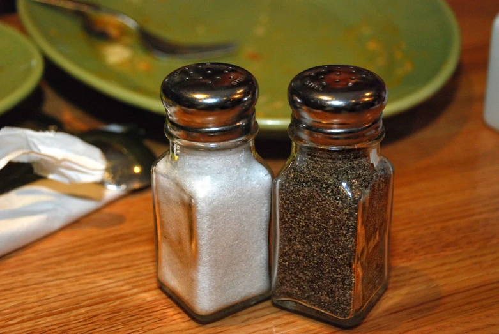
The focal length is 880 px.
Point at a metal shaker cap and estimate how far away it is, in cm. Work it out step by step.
Location: (337, 105)
Edges: (291, 107), (386, 103)
Size in pixels = √((386 - 291)² + (107 - 103)²) = 95 px
Physical size ≈ 3.5 cm
Distance from the camera = focal length × physical size / size in pixels = 880 × 3.5 / 95 = 32.4 cm
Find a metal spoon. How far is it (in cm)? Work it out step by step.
Location: (122, 156)
Edges: (103, 127), (143, 187)
Size in pixels = √((143 - 103)² + (187 - 127)²) = 72 px
Physical size ≈ 3.7 cm
Distance from the camera = focal length × physical size / size in pixels = 880 × 3.7 / 72 = 45.2 cm
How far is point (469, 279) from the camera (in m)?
0.382
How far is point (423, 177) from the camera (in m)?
0.464
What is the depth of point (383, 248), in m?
0.366
